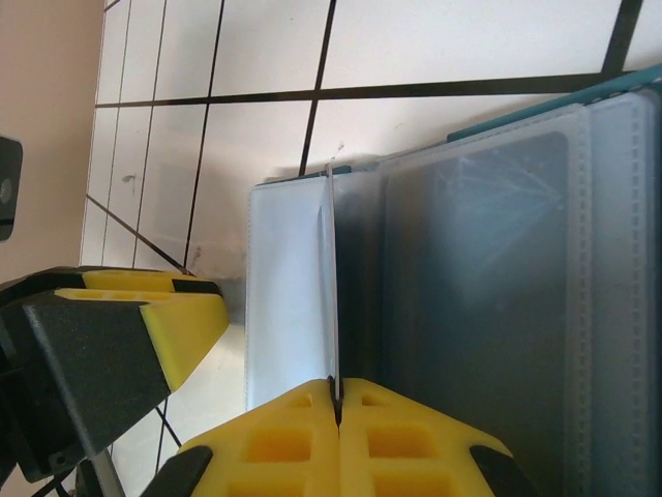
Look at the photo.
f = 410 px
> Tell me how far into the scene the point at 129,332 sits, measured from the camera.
About 14.4cm
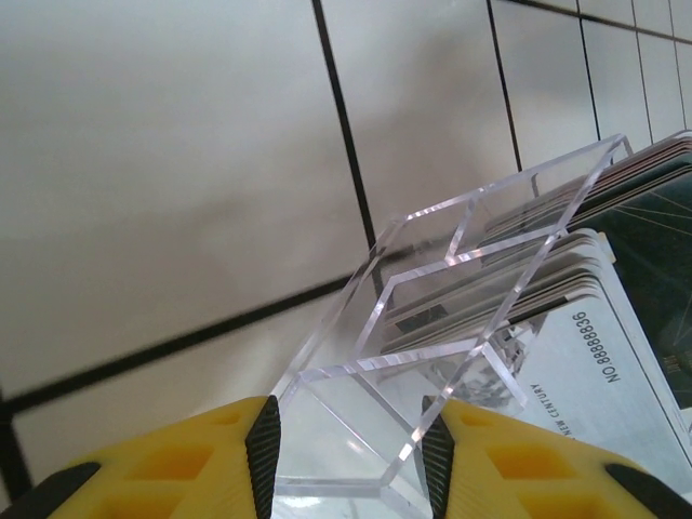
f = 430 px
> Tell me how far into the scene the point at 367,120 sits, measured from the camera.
About 13.8cm
